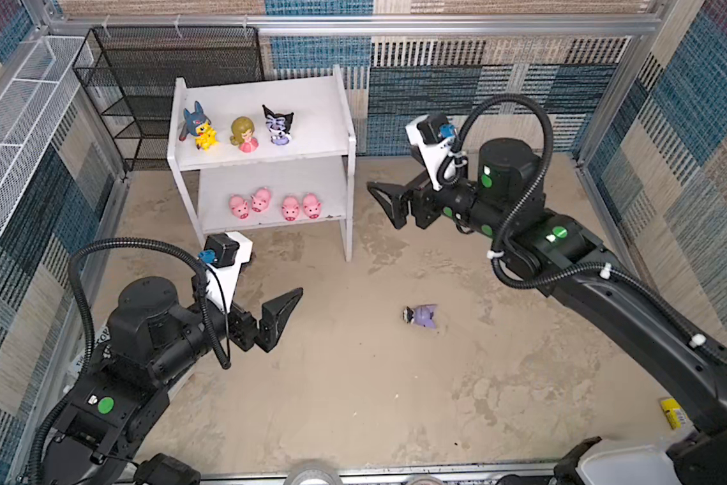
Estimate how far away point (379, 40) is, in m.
1.026
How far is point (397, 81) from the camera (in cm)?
111.2
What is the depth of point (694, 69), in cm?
88.3
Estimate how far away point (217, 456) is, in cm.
80.5
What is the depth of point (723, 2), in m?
0.817
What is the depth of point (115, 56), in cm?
103.1
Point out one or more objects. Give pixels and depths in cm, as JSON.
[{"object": "yellow blue pokemon toy", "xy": [197, 124], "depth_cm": 74.9}, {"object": "black purple bat toy", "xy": [278, 124], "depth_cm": 74.9}, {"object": "olive green figure toy", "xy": [242, 126], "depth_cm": 75.3}, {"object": "black wire mesh rack", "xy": [132, 73], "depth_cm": 106.4}]
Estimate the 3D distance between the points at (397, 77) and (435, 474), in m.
0.793
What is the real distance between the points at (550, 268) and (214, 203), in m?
0.625
